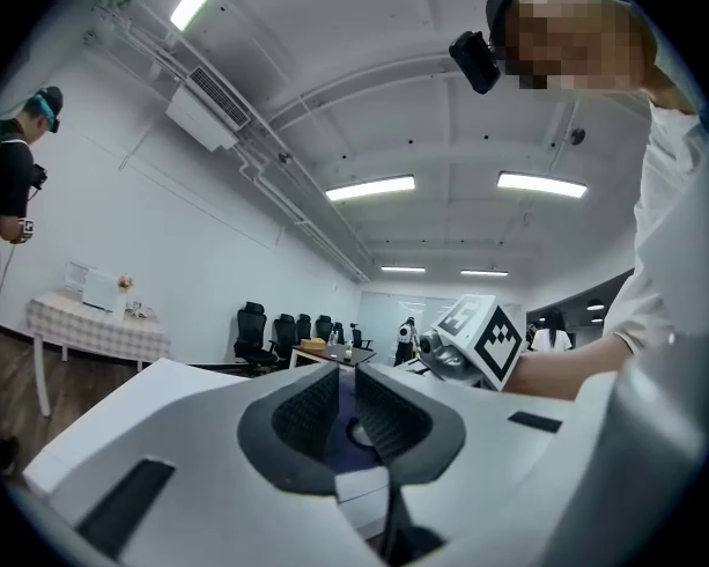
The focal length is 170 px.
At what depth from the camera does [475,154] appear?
193.0cm

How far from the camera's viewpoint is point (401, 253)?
18.142 feet

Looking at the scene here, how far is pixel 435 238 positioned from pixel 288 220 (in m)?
3.740

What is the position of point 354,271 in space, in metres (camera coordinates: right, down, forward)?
(0.001, -0.364, 5.191)

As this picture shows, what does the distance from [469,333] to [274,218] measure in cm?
347.1

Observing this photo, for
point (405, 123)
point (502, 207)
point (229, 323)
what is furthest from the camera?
point (502, 207)

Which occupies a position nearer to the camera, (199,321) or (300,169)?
(199,321)

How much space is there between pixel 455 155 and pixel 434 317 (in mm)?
4272

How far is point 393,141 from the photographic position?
2.107 metres

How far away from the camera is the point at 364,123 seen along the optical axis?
1.885 metres

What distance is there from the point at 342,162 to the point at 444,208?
224.9 cm

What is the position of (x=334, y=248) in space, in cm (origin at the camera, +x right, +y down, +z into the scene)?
(-44.5, -80.3, 390.1)

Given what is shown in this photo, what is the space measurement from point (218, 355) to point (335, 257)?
10.982 feet

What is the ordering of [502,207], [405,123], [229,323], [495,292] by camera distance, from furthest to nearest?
[495,292], [502,207], [229,323], [405,123]

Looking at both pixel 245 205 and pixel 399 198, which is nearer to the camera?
pixel 245 205

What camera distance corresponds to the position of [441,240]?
4.494 meters

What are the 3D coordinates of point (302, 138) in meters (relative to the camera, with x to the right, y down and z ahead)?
(-0.795, -2.266, 2.189)

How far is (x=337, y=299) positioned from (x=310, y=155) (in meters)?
3.728

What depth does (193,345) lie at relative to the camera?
1.770 metres

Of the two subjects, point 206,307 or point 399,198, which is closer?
point 206,307

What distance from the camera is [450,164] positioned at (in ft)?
7.424

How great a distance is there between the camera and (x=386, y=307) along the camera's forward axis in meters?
5.648

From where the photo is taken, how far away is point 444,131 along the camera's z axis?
1749 mm
